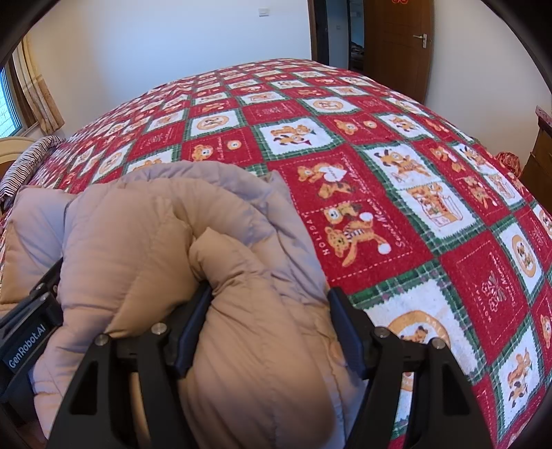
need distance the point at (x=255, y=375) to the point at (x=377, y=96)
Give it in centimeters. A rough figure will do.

50 cm

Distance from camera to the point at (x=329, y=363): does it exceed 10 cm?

No

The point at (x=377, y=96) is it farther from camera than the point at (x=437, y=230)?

Yes

